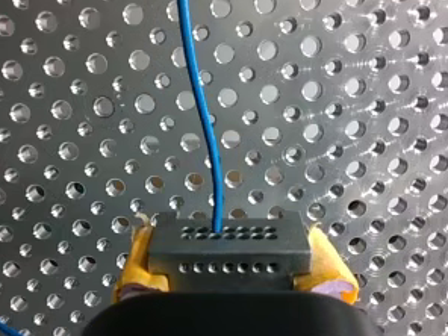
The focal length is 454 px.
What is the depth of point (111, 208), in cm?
23.2
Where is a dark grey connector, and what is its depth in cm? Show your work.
Pixel: (229, 238)
Edge pixels: (149, 252), (309, 252)
Size in pixels = 309 - 149 = 160 px
Physical size ≈ 4.1 cm
Distance from the camera = focal length * physical size / size in pixels = 454 * 4.1 / 160 = 11.6 cm
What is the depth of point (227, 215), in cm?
23.2
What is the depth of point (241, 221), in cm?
12.9
